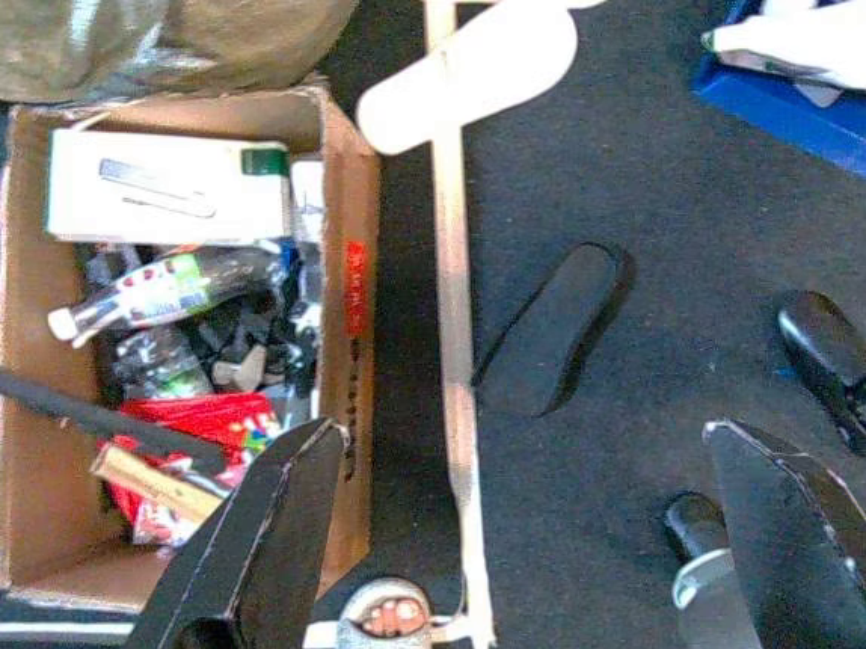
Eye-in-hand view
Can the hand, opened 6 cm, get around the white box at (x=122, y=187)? no
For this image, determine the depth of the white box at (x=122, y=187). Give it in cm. 59.6 cm
